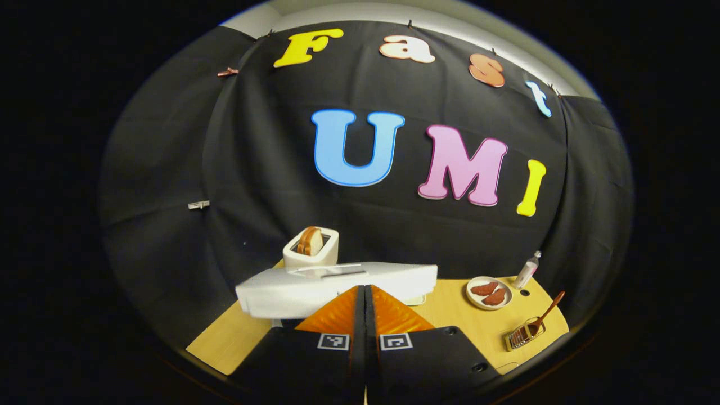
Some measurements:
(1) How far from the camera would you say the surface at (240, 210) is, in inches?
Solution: 25.2
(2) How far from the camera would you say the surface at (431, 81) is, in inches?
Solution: 17.9
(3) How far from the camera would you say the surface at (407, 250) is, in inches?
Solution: 24.6
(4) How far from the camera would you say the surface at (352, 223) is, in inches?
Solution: 25.0
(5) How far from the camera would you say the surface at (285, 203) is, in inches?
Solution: 24.8
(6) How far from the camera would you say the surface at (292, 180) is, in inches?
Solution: 24.1
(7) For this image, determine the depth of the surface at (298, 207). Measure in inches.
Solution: 25.1
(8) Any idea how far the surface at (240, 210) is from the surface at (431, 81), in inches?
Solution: 37.2
